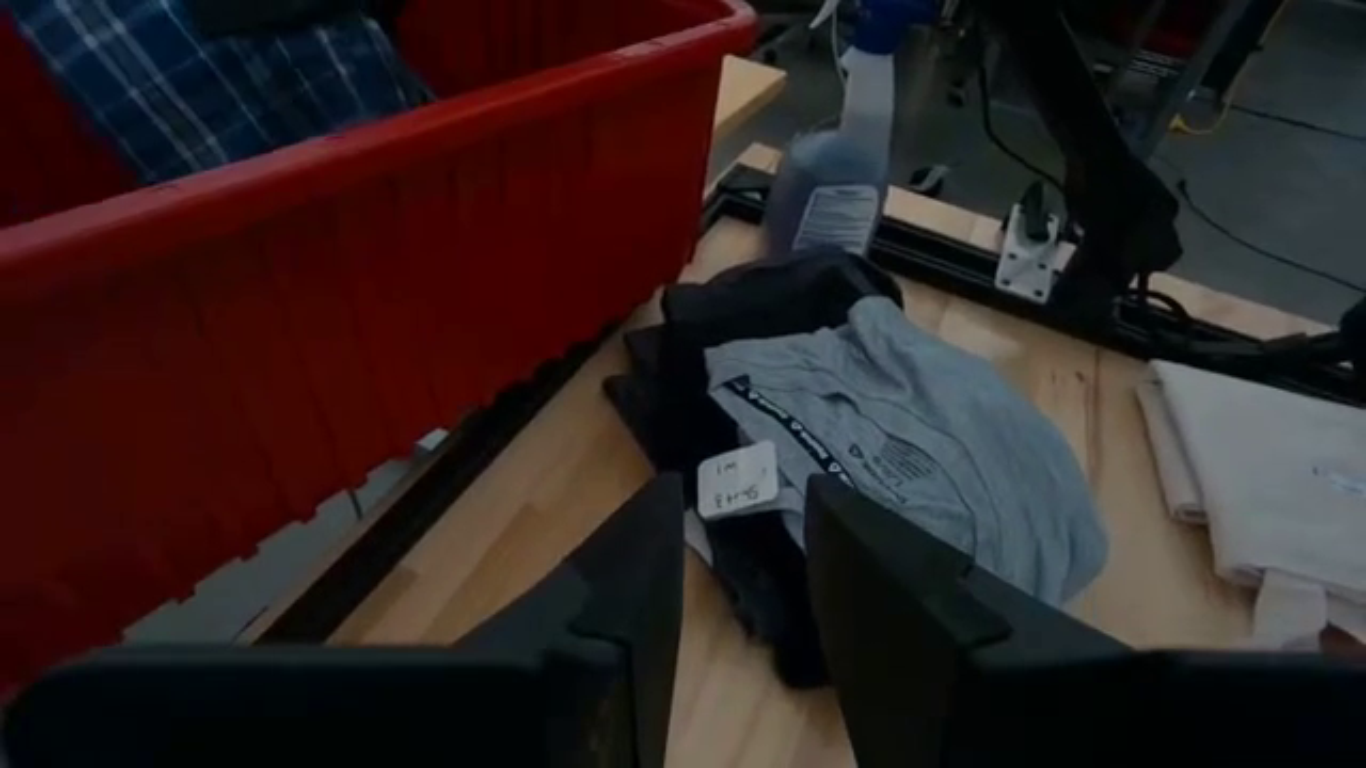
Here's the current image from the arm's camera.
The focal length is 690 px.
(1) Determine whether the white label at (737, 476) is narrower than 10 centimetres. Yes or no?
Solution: Yes
